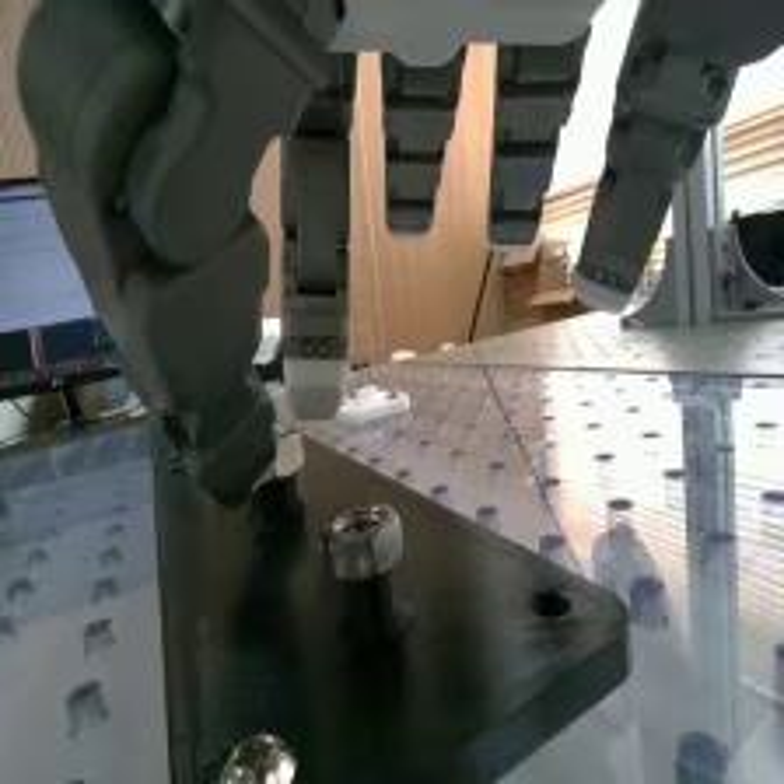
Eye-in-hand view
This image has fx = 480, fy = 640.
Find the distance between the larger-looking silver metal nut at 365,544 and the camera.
7.9cm

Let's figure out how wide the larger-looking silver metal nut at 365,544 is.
1.2cm

